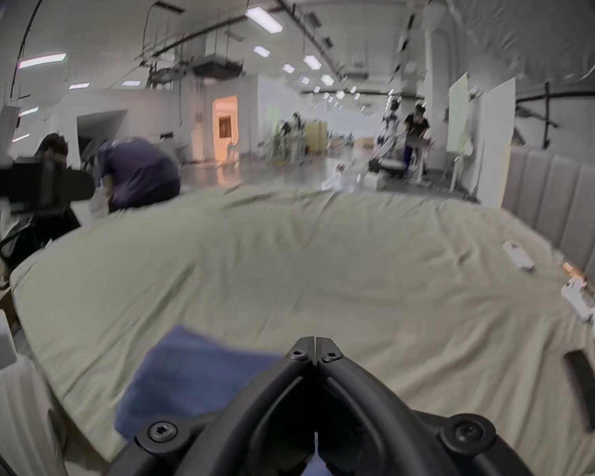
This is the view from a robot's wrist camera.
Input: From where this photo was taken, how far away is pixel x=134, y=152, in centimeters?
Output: The depth of pixel x=134, y=152 is 92.1 centimeters.
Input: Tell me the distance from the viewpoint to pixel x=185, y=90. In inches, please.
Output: From the viewpoint of this photo, pixel x=185, y=90 is 231.6 inches away.
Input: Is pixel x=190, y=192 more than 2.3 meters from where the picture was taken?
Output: no
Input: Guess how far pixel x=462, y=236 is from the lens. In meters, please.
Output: The distance between the lens and pixel x=462, y=236 is 0.538 meters.
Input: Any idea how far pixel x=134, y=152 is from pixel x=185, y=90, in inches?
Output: The actual distance between pixel x=134, y=152 and pixel x=185, y=90 is close to 288.2 inches.
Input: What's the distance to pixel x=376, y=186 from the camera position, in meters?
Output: Seen from the camera, pixel x=376, y=186 lies at a depth of 3.018 meters.
